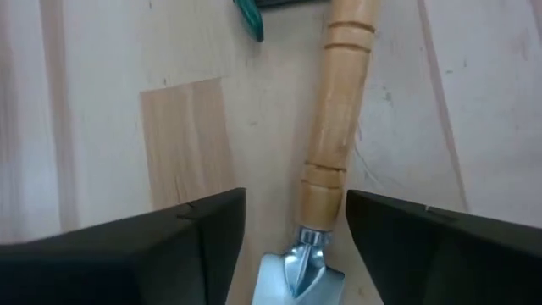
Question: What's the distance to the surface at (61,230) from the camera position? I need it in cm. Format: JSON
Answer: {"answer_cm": 12.3}

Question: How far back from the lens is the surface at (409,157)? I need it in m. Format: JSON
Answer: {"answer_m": 0.113}

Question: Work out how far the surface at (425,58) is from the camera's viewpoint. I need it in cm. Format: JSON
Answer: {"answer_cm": 11.4}

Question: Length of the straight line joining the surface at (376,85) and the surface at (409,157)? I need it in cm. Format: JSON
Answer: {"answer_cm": 3.3}

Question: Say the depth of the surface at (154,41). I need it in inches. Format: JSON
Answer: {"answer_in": 4.9}

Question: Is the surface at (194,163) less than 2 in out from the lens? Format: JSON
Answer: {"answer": false}

